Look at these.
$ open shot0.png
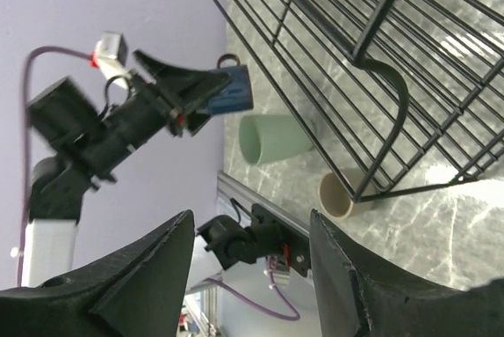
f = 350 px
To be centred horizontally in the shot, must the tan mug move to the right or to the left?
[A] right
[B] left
B
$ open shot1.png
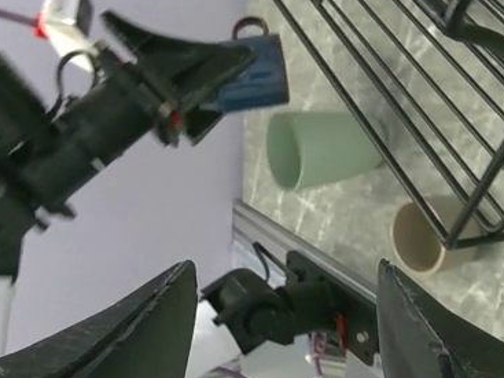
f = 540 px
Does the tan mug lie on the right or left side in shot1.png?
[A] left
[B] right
B
